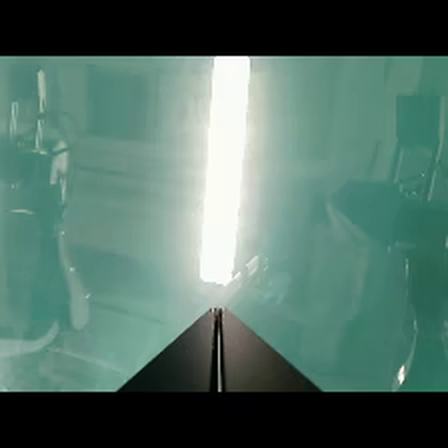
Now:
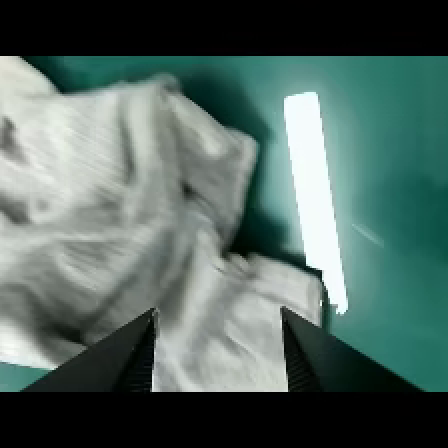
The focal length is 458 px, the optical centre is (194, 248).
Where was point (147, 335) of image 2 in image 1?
on the gripper
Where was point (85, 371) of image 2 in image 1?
on the gripper
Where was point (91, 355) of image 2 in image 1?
on the gripper
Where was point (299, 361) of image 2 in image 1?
on the gripper
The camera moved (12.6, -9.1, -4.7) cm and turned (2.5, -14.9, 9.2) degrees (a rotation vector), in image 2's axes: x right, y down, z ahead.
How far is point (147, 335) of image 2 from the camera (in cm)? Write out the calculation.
Same point in image 1: it moves with the camera, so can't triangulate
Depth by eye ≈ 15.0 cm
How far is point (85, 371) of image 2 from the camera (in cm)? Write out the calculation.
Same point in image 1: it moves with the camera, so can't triangulate
Depth by eye ≈ 11.6 cm
